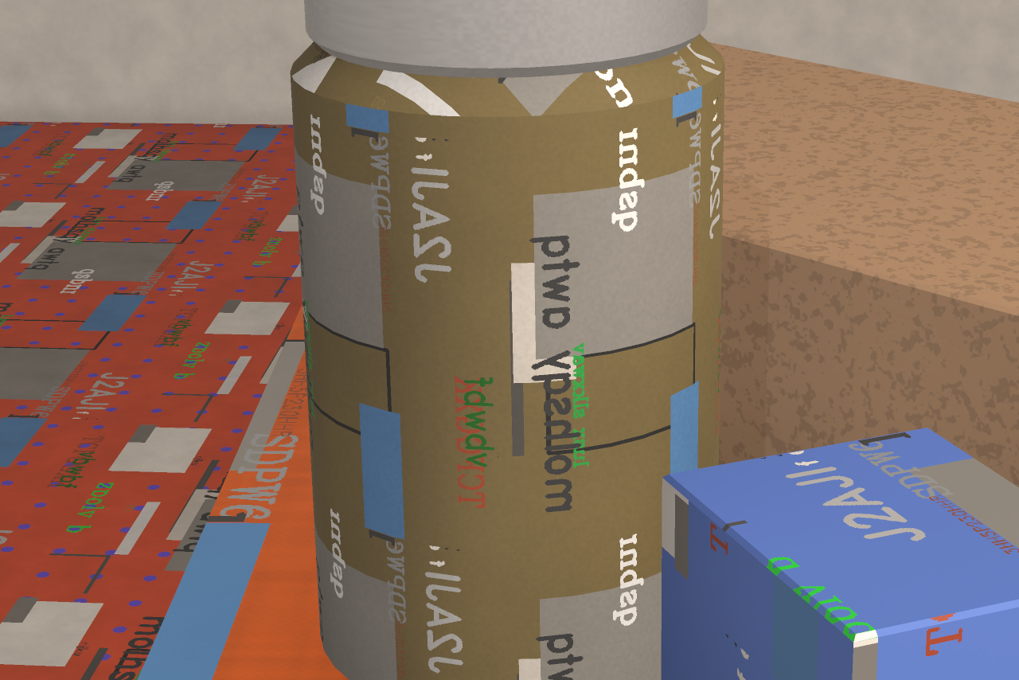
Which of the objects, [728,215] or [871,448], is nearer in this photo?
[871,448]

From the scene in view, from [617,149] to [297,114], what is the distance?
5.6cm

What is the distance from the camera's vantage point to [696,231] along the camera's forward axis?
36.9 centimetres

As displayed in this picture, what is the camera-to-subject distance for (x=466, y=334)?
35.8 centimetres

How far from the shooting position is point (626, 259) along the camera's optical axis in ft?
1.18

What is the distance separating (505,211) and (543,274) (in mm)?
12

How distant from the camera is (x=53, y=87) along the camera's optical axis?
344.7 cm

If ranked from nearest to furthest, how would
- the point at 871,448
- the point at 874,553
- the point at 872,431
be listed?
1. the point at 874,553
2. the point at 871,448
3. the point at 872,431

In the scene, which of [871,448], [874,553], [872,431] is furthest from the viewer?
[872,431]

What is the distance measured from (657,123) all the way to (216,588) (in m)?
0.15

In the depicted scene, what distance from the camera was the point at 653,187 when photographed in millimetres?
357

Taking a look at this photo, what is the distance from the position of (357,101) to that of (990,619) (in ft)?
0.41

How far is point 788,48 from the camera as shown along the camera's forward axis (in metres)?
3.30

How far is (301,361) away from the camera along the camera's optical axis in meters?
0.56

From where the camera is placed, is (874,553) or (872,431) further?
(872,431)

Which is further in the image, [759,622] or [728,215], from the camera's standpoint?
[728,215]

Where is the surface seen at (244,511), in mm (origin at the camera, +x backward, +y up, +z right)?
(-479, -37, -57)

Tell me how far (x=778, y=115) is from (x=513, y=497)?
20.2 cm

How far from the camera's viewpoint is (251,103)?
342.0 cm

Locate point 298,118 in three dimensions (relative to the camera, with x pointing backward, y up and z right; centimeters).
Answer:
(-37.1, 3.7, -3.5)

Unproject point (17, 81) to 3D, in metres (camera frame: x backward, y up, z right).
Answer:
(-3.451, 0.400, -0.762)

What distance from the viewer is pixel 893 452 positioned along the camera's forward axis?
378 mm

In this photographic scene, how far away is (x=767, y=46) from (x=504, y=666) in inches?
117.65
